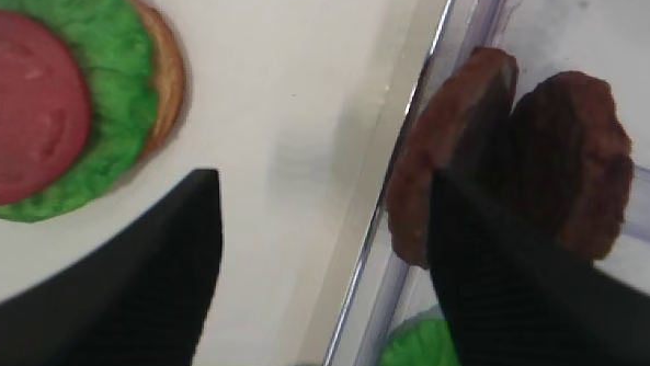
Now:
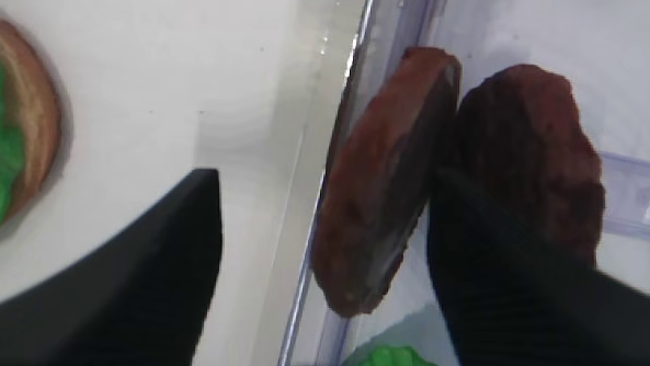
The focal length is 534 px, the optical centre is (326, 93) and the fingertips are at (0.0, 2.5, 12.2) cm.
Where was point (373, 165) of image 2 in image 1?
[446, 126]
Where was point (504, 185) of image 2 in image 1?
[550, 165]
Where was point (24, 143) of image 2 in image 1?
[159, 102]
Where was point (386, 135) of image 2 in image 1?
[457, 105]
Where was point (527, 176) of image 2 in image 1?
[570, 153]
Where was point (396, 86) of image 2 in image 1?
[465, 71]
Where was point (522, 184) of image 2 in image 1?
[565, 160]
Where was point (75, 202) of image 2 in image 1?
[184, 159]
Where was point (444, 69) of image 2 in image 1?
[504, 70]
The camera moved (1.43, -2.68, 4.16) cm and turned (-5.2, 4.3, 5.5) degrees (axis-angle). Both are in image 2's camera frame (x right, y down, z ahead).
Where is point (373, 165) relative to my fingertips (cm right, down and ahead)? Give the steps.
Same point in image 1: (446, 126)
Lens distortion: small
Corrected for the turn = (446, 126) rotated by (5.2, -4.3, -5.5) degrees = (405, 68)
Disparity in y = 68 - 165 = -97 px
Pixels from centre = 68 - 93 = -25 px
Depth = (focal length * move down - pixels from centre * move ahead) / disparity = (534 * (-2.68) - (-25) * 4.16) / (-97) = (-1431.12 - (-104)) / (-97) = -1327.12 / (-97) = 13.7 cm
Right of the camera = (x - centre x) * depth / focal length = (373 - 326) * 13.7 / 534 = 1.2 cm
Down from the camera = (y - centre y) * depth / focal length = (165 - 93) * 13.7 / 534 = 1.8 cm
From the fingertips = (right, down, depth) - fingertips = (1.2, 1.8, 13.7) - (0.0, 2.5, 12.2) = (1.2, -0.7, 1.5) cm
Between the fingers? no
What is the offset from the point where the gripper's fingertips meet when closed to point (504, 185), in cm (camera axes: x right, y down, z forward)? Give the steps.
Same point in image 1: (550, 165)
Lens distortion: small
Corrected for the turn = (550, 165) rotated by (5.2, -4.3, -5.5) degrees = (506, 96)
Disparity in y = 96 - 185 = -89 px
Pixels from centre = 96 - 93 = 3 px
Depth = (focal length * move down - pixels from centre * move ahead) / disparity = (534 * (-2.68) - 3 * 4.16) / (-89) = (-1431.12 - 12.48) / (-89) = -1443.6 / (-89) = 16.2 cm
Right of the camera = (x - centre x) * depth / focal length = (504 - 326) * 16.2 / 534 = 5.4 cm
Down from the camera = (y - centre y) * depth / focal length = (185 - 93) * 16.2 / 534 = 2.8 cm
From the fingertips = (right, down, depth) - fingertips = (5.4, 2.8, 16.2) - (0.0, 2.5, 12.2) = (5.4, 0.3, 4.0) cm
Between the fingers? no
